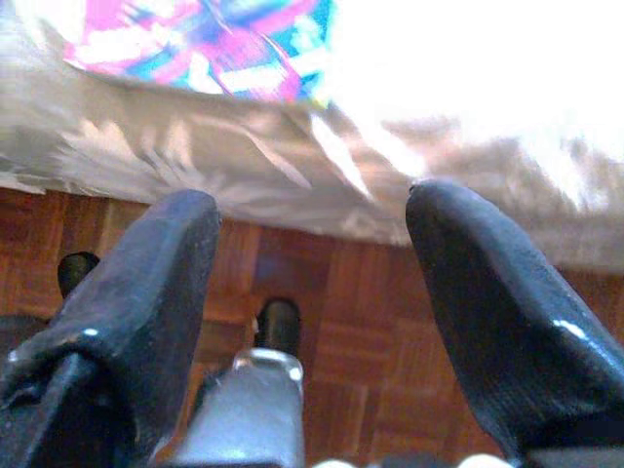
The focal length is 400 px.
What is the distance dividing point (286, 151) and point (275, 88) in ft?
0.165

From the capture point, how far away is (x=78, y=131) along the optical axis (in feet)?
0.944

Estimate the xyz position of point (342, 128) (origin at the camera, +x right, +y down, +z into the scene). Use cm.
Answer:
(2.4, -7.2, 27.3)

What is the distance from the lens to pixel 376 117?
0.270 meters

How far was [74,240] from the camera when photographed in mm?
687

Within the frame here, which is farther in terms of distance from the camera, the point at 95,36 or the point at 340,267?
the point at 340,267

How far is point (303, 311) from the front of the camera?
0.696 meters

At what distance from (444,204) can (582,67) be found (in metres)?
0.258

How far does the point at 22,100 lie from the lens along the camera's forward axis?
0.895ft

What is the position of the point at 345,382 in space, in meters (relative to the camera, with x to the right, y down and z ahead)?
(0.067, 0.273, 0.700)

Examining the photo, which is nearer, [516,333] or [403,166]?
[516,333]

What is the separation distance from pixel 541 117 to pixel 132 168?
0.316m

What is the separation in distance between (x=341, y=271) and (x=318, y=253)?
2.10 inches

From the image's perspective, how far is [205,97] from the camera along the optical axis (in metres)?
0.261

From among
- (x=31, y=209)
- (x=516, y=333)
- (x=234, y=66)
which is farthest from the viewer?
(x=31, y=209)

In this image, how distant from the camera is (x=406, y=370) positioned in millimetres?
704

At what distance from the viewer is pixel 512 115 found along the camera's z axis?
0.873ft

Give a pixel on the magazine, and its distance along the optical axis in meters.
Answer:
(194, 44), 0.244 meters
